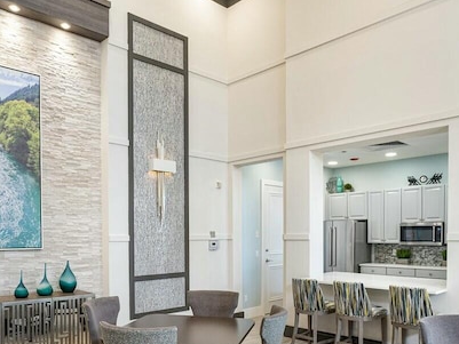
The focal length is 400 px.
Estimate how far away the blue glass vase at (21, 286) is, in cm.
415.6
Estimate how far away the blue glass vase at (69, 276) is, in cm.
450.8
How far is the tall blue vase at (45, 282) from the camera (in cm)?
428.5
